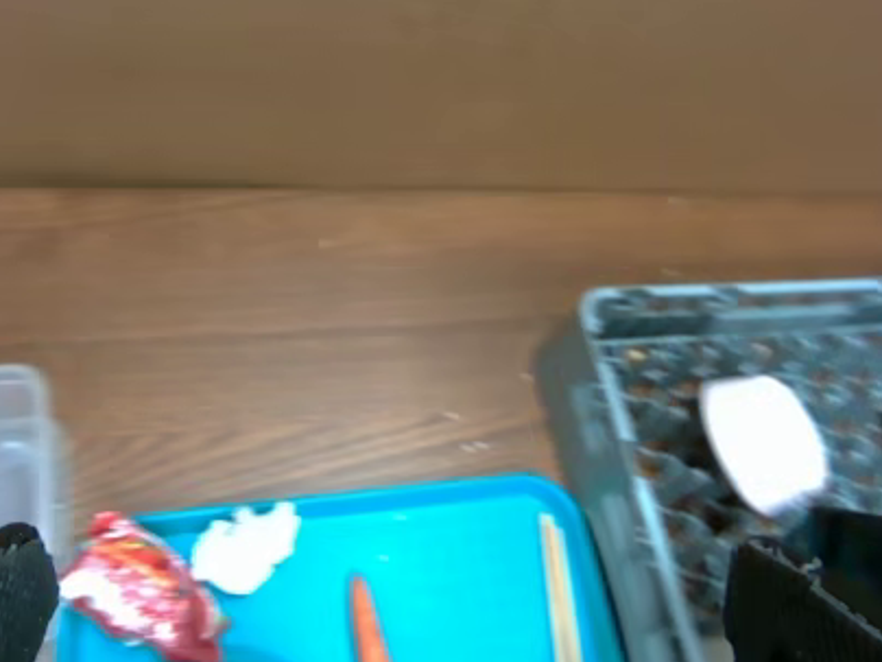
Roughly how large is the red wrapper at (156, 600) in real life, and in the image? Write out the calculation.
True span: about 11.6 cm
Opposite edges: (80, 550), (217, 641)
Apparent span = sqrt((217 - 80)^2 + (641 - 550)^2) = 164 px
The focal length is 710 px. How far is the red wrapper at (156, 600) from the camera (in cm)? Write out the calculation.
Distance from the camera = focal length * true span / apparent span = 710 * 11.6 / 164 = 50.2 cm
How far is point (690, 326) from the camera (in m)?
0.688
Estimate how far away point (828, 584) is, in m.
0.077
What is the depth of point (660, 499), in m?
0.632
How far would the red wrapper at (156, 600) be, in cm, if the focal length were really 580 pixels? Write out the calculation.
Distance from the camera = focal length * true span / apparent span = 580 * 11.6 / 164 = 41.0 cm
